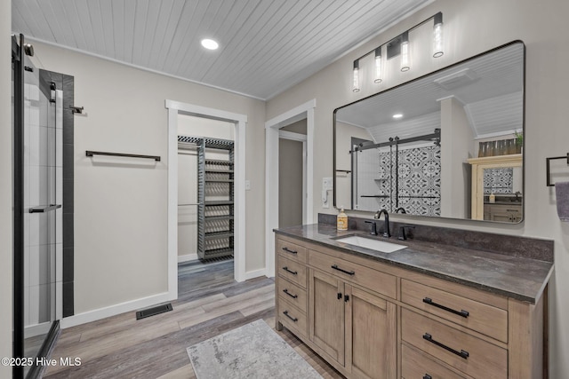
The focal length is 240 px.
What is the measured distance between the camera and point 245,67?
8.30ft

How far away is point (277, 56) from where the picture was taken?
2.31 metres

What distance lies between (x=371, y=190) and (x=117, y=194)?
247cm

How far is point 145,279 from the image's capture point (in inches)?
102

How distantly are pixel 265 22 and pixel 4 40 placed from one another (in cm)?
146

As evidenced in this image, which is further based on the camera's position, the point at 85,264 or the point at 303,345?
the point at 85,264

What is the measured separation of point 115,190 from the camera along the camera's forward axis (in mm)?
2426

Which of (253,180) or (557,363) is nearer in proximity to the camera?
(557,363)

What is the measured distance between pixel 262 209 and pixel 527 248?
2.71 m

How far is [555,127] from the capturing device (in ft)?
3.94

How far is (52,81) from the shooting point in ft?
6.99

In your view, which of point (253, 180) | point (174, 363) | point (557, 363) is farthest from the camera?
point (253, 180)

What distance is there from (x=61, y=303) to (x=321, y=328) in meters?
2.31

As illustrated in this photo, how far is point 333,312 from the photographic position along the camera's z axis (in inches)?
63.1

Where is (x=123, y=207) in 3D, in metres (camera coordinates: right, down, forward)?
(-1.65, 0.18, 2.47)

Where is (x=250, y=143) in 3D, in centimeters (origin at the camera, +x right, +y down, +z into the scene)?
(-47, -64, 333)

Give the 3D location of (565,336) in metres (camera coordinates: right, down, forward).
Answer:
(1.36, 0.71, 1.17)

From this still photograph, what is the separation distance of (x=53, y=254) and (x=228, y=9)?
2.43 m

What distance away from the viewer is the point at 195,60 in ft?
7.89

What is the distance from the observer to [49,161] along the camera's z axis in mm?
1981

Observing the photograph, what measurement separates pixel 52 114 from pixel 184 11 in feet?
4.72

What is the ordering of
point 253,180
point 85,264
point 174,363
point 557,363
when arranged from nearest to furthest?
1. point 557,363
2. point 174,363
3. point 85,264
4. point 253,180

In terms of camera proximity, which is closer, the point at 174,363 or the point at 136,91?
the point at 174,363
